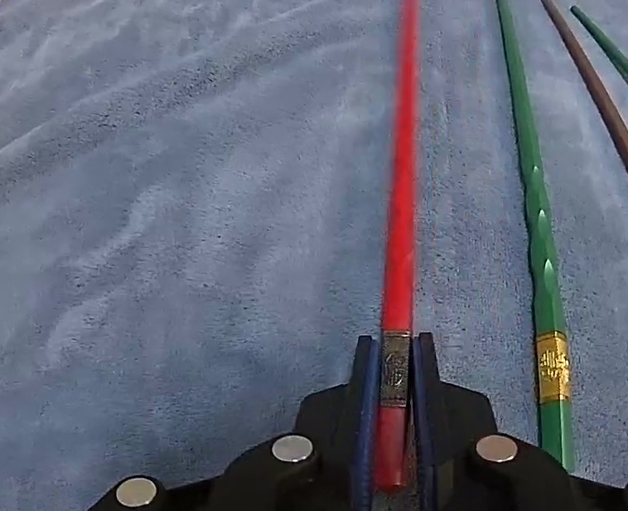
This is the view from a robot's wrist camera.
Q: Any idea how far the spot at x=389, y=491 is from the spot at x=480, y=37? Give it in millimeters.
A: 186mm
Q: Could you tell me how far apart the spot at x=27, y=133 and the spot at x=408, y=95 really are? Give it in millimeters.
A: 154mm
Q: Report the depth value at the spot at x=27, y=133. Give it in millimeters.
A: 181mm
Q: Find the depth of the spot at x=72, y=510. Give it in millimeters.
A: 114mm
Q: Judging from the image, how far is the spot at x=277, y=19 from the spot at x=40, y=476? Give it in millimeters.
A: 199mm
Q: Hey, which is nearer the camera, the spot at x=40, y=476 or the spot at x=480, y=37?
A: the spot at x=40, y=476
